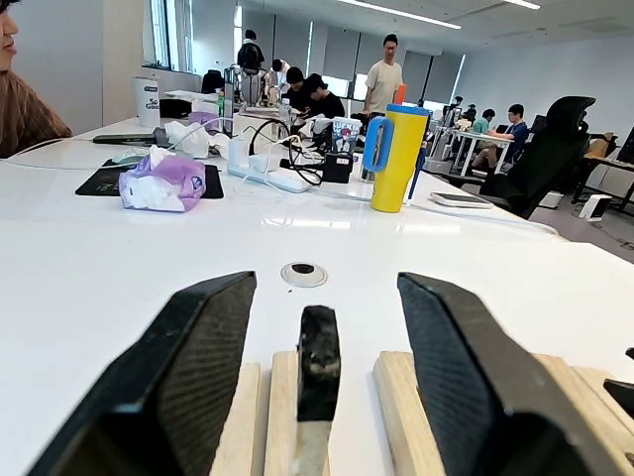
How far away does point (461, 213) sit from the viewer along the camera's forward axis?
705 millimetres

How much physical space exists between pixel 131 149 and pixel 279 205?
539mm

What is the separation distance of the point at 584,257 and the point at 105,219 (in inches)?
32.61

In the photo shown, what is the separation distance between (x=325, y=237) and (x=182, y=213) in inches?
9.54

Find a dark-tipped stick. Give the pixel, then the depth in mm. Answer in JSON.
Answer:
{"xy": [319, 361], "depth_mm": 83}

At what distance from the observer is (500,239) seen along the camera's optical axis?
59.4 centimetres

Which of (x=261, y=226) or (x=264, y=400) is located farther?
(x=261, y=226)

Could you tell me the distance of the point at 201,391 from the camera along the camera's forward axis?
6.5 centimetres

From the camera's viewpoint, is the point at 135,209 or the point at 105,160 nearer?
the point at 135,209

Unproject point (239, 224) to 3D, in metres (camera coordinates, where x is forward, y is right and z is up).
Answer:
(0.495, -0.138, 0.056)

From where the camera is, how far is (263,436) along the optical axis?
0.182 m

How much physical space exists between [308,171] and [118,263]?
24.43 inches

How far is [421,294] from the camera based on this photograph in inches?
3.16

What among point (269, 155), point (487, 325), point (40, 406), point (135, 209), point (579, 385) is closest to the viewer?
point (487, 325)

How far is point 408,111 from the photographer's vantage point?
1.880ft

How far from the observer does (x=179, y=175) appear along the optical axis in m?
0.514

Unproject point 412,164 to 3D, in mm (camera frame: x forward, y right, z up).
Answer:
(621, 186, 196)

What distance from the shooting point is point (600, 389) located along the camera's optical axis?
0.796 ft
